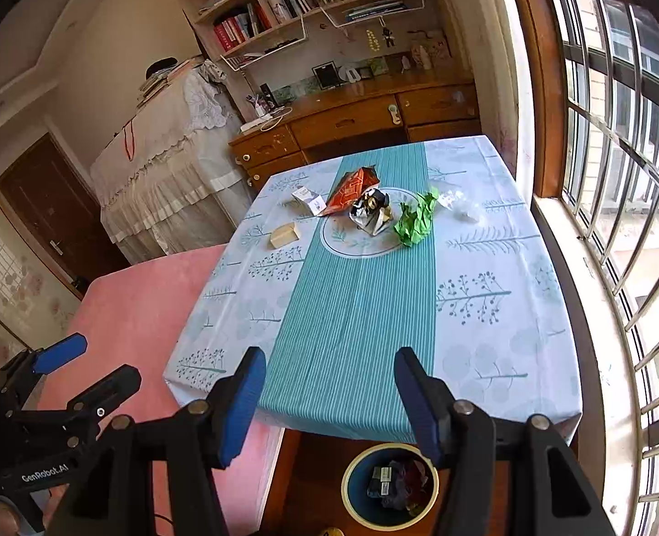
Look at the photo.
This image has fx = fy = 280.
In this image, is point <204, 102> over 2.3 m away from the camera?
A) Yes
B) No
B)

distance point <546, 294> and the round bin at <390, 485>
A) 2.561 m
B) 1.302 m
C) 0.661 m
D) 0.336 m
C)

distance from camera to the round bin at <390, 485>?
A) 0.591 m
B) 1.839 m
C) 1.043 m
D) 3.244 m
A)

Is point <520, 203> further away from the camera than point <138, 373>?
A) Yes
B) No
A)

